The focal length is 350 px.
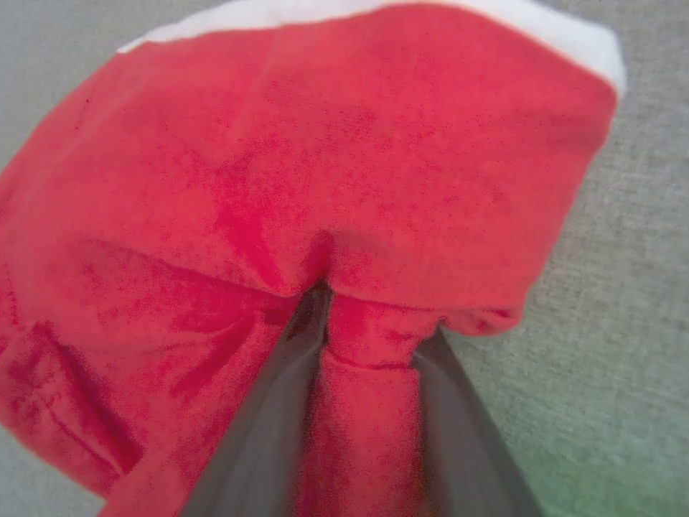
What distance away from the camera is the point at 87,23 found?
0.561ft

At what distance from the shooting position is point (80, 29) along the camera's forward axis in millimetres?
173

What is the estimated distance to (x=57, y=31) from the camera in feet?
0.605

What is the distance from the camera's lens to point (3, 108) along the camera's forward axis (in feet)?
0.626

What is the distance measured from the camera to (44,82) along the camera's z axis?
175 mm

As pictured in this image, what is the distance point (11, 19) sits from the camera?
0.723ft

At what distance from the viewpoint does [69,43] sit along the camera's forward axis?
0.174 m

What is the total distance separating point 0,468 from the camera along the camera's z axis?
143 mm
